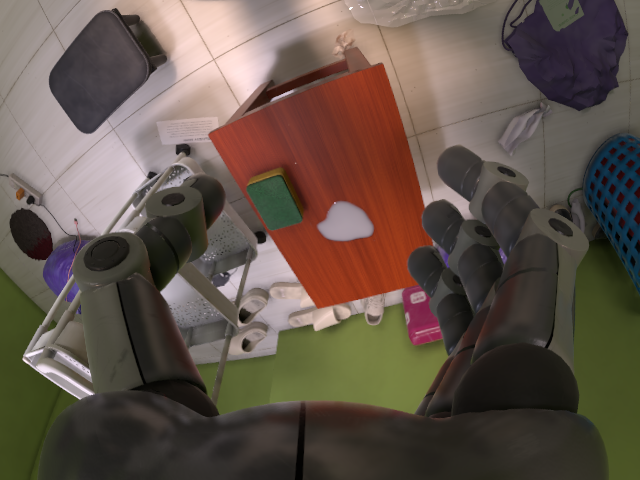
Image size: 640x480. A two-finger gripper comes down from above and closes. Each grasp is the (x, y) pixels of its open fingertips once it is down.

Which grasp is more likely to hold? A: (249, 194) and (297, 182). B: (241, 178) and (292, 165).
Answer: A

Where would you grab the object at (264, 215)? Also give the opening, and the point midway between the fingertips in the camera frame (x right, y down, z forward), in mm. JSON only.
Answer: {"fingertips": [[245, 188], [296, 177]], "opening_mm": 90, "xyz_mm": [-81, -93, 514]}

